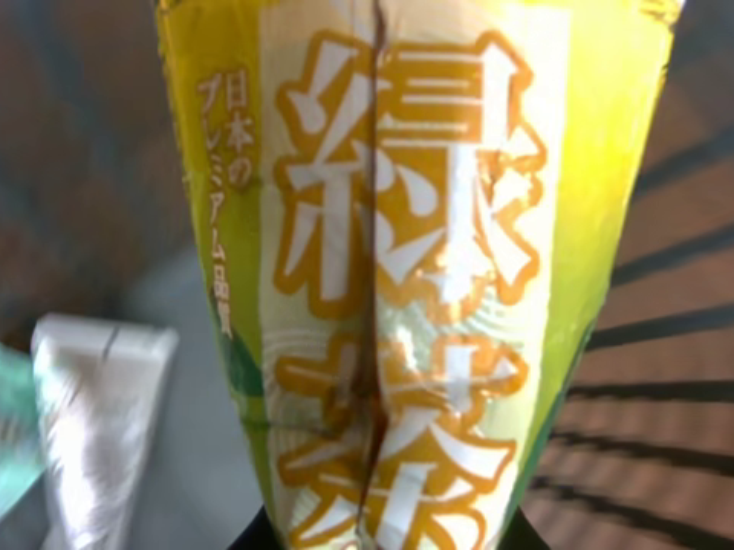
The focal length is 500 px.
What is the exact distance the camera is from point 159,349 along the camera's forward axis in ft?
1.033

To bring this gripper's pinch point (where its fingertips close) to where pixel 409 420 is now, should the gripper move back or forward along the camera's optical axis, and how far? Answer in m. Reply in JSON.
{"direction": "back", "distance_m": 0.031}

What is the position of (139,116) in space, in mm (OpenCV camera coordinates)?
(-90, -63, 199)

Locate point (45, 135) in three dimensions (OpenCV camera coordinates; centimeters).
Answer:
(-11.3, -4.9, 17.5)

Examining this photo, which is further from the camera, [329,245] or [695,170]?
[695,170]

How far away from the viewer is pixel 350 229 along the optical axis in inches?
2.43

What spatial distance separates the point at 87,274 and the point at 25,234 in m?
0.056

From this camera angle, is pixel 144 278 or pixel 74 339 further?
pixel 144 278

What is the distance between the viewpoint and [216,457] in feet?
1.024

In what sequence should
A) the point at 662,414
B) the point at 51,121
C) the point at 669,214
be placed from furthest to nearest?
the point at 662,414 > the point at 669,214 > the point at 51,121

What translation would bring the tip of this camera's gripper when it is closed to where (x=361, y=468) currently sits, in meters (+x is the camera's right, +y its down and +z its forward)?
(-0.002, -0.008, -0.028)

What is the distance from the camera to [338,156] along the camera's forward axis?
2.36 inches

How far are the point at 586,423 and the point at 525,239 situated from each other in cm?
24.3

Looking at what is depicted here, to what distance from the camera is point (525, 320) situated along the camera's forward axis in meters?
0.065

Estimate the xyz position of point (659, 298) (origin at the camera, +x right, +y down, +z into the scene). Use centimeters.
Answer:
(13.4, 1.1, 22.4)

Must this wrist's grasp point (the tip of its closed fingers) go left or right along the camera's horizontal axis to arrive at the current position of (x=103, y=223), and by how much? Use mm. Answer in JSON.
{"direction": "left", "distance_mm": 126}

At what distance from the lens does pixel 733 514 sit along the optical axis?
0.176m

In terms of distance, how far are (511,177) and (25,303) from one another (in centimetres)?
26.1

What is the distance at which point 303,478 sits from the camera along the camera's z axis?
6.9 cm

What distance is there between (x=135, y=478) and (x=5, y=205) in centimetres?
18.1

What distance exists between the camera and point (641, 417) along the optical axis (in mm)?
240

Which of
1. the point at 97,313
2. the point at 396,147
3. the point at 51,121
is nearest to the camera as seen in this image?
the point at 396,147

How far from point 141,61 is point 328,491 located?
0.172 meters

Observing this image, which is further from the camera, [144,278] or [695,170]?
[144,278]

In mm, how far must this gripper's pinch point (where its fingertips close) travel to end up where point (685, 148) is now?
165

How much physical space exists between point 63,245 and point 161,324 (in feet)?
0.342

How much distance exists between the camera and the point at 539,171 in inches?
2.41
